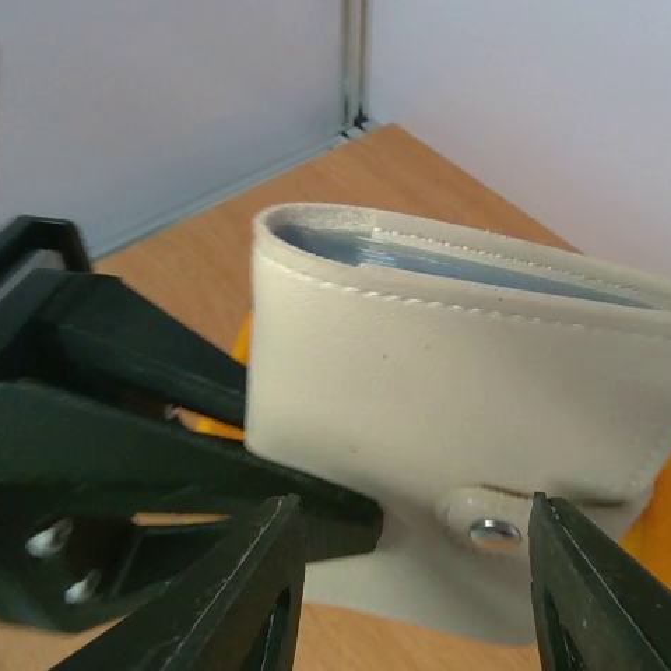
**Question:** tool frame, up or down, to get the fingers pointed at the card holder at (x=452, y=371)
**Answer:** up

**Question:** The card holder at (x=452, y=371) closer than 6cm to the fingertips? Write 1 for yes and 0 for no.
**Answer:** 1

